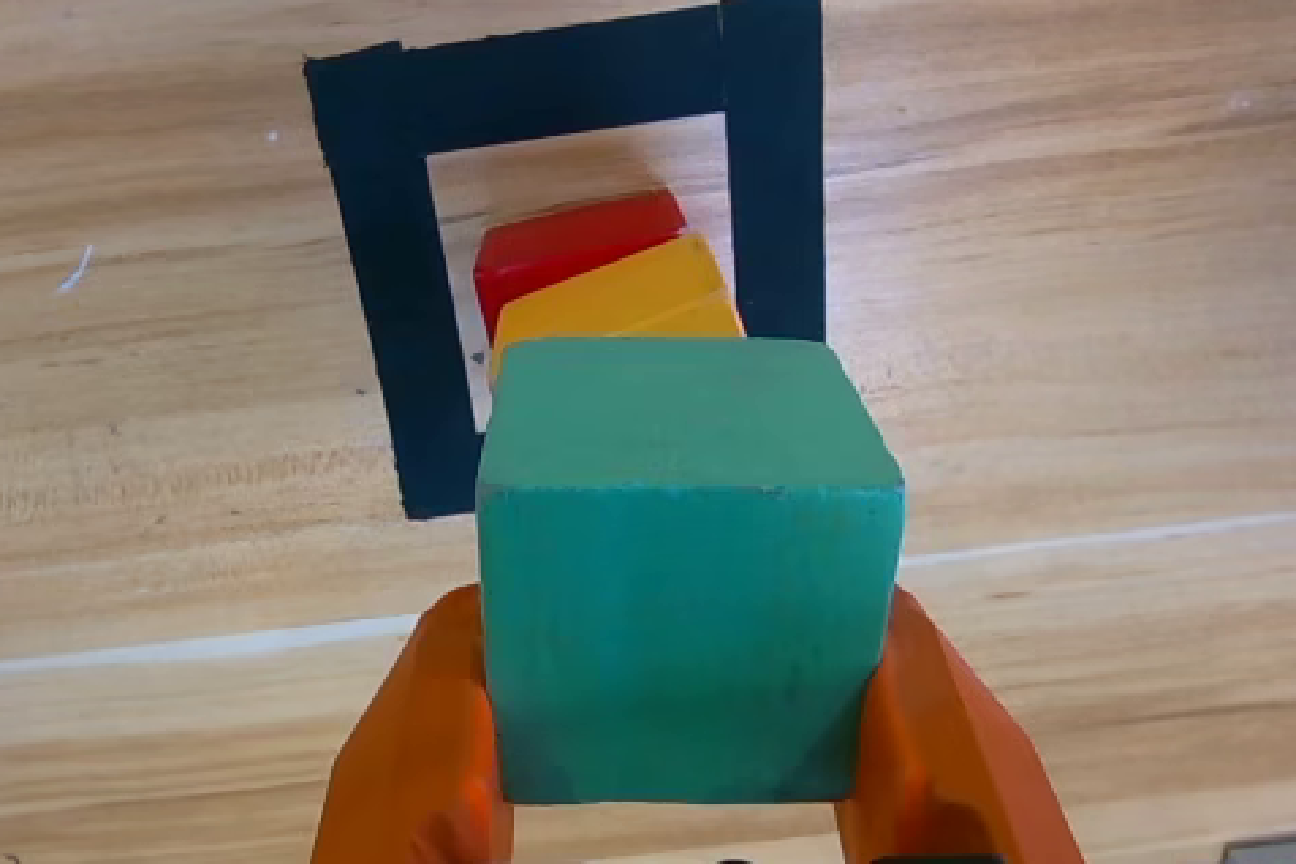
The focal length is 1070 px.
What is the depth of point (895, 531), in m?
0.099
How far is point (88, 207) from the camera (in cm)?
22.2
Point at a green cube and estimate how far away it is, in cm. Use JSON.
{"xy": [691, 569], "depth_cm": 10.1}
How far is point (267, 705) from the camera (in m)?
0.286
